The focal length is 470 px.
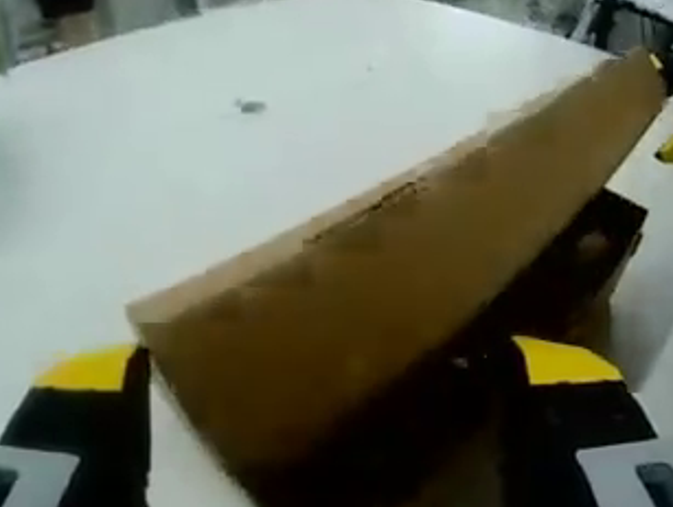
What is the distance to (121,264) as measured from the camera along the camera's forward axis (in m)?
0.38

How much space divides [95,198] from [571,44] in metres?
0.91

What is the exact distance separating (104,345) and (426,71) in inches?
24.09

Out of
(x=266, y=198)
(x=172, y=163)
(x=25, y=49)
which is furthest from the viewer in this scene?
(x=25, y=49)

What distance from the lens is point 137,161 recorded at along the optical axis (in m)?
0.50

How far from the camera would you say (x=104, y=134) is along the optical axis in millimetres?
549

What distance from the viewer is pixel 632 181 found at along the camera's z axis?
0.45 m

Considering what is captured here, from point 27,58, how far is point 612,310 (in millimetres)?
3301

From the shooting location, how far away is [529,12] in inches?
94.72

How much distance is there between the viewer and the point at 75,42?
230.0 cm

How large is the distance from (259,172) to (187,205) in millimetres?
88

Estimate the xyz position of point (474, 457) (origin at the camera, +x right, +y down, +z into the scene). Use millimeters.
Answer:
(80, 126, 252)

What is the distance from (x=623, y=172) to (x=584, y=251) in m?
0.26

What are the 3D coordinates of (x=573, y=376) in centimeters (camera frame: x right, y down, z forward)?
(5.5, 3.2, 9.7)

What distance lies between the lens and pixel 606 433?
0.250 feet

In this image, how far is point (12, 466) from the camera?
0.193 ft

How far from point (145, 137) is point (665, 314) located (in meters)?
0.60

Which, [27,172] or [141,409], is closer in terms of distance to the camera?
[141,409]

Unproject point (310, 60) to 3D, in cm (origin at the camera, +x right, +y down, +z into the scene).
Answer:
(-4.5, -32.3, 73.4)

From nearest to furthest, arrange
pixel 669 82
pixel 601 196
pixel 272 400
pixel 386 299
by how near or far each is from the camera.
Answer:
pixel 272 400 → pixel 386 299 → pixel 669 82 → pixel 601 196

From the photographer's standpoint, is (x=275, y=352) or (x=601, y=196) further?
(x=601, y=196)

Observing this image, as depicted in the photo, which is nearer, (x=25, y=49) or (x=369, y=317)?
(x=369, y=317)

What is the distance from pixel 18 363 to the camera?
28.8cm
